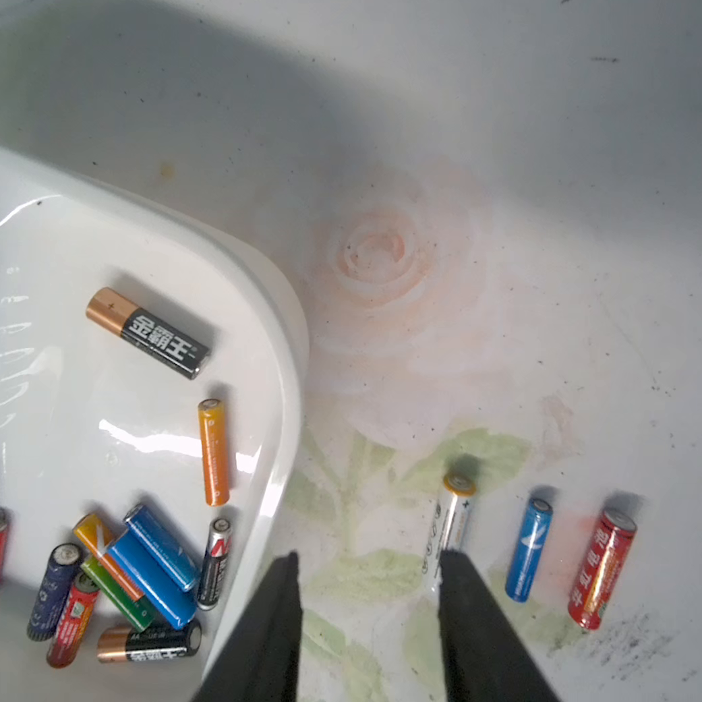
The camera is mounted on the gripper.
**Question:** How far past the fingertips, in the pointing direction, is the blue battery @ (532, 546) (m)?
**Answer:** around 0.070 metres

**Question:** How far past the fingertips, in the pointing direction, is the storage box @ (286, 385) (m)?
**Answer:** around 0.042 metres

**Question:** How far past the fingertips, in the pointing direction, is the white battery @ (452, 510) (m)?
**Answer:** around 0.072 metres

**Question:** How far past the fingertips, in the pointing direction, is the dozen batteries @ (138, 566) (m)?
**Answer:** around 0.075 metres

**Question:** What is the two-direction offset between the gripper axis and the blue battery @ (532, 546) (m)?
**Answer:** right 0.074 metres and down 0.083 metres

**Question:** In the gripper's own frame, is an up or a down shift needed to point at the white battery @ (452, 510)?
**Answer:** down

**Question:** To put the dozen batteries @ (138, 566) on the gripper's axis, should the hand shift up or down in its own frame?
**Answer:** down

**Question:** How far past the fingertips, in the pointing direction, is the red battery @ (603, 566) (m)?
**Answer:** around 0.064 metres

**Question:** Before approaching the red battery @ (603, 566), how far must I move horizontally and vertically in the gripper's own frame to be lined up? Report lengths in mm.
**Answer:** right 103 millimetres and down 87 millimetres

